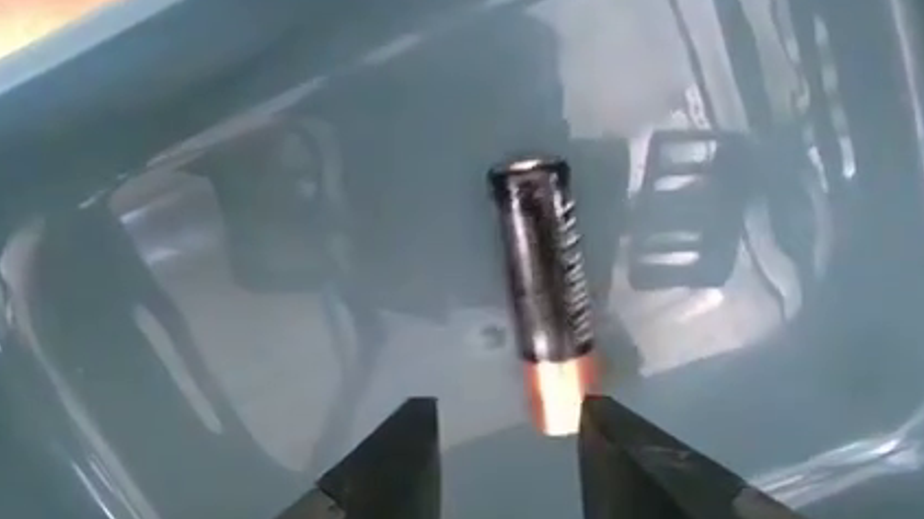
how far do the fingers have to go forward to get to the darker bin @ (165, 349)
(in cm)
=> About 3.4 cm
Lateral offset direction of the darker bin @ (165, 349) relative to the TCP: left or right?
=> Left
